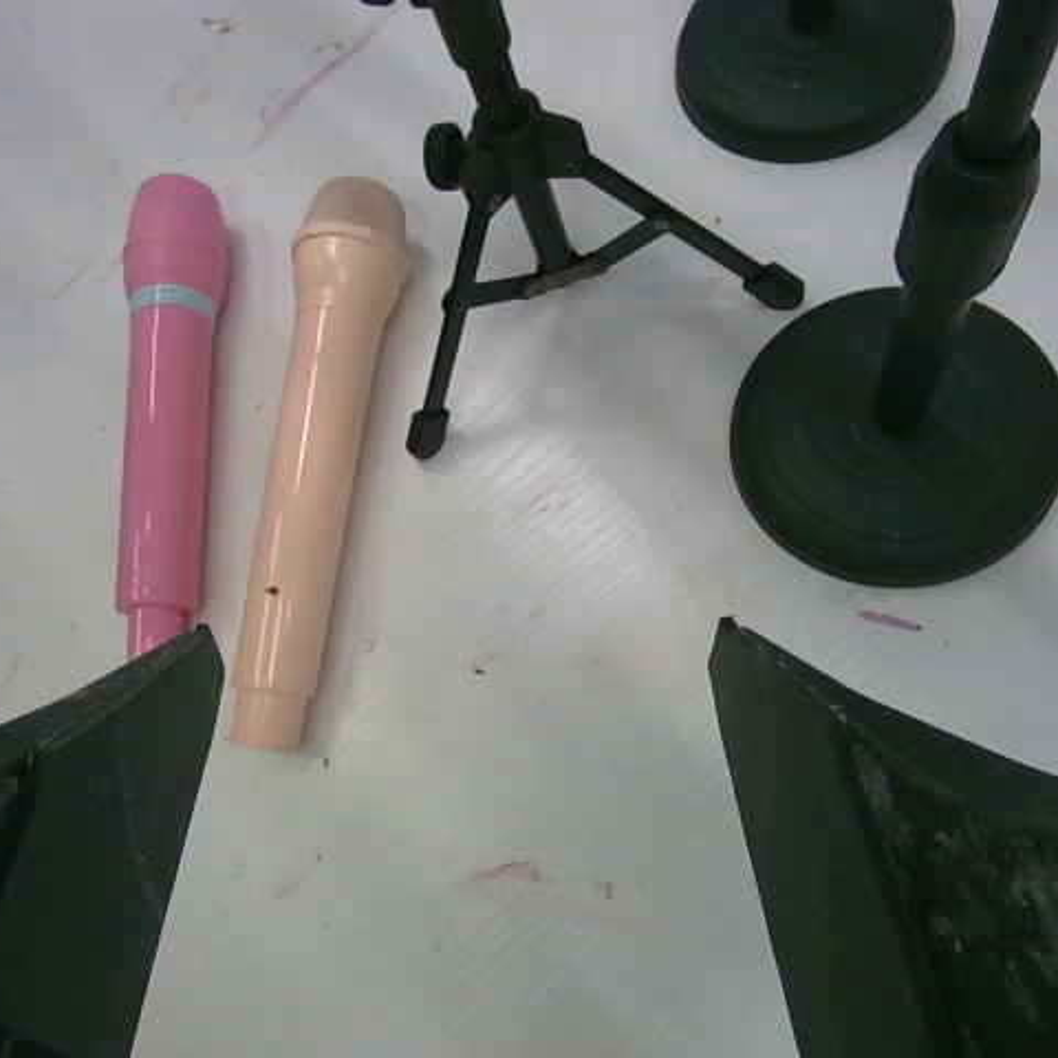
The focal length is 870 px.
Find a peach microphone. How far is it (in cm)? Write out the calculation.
Pixel: (349, 243)
Opposite edges: (282, 748), (362, 178)
Span in pixels = √((362 - 282)² + (748 - 178)²) = 576 px
Real span ≈ 23.0 cm
Distance = focal length · real span / span in pixels = 870 · 23.0 / 576 = 34.7 cm
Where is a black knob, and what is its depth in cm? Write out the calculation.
Pixel: (441, 142)
Opposite edges: (444, 124), (444, 190)
Span in pixels = 190 - 124 = 66 px
Real span ≈ 2.0 cm
Distance = focal length · real span / span in pixels = 870 · 2.0 / 66 = 26.4 cm
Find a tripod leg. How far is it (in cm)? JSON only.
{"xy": [433, 419], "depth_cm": 33.9}
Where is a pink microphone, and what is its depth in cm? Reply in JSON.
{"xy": [177, 247], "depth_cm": 37.8}
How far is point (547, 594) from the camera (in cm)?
32.4
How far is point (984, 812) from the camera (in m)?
0.070
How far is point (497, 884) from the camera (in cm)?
29.7
